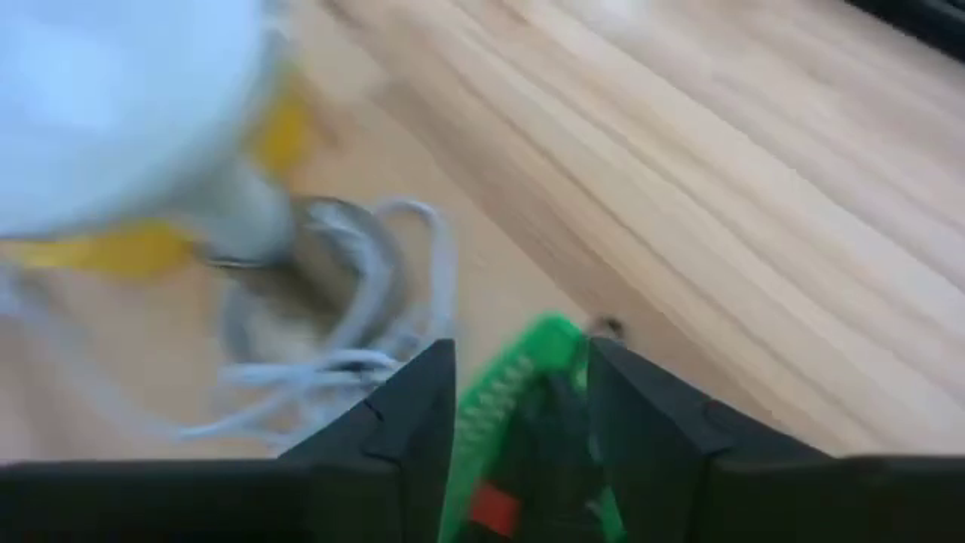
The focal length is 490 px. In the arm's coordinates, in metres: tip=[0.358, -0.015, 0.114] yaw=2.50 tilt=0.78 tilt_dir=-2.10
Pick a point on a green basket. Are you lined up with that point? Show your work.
Green basket: at (540, 353)
Spot straight below the gripper: (530, 409)
Gap right in the picture ≈ 0.005 m
Gap up in the picture ≈ 0.020 m
Picture right, in the arm's axes = (cos(yaw), sin(yaw)) = (cos(2.50), sin(2.50)) = (-0.801, 0.598)
Picture up, in the arm's axes = (-sin(yaw), cos(yaw)) = (-0.598, -0.801)
Move = gap right × picture right + gap up × picture up = 0.005 × (-0.801, 0.598) + 0.020 × (-0.598, -0.801) = (-0.016, -0.013) m
New position = tip + move = (0.358, -0.015) + (-0.016, -0.013) = (0.342, -0.028) m
Length of the move = √((-0.016)² + (-0.013)²) = 0.021 m
Lined up (within 0.02 m)? 0.021 ≥ 0.02, so no
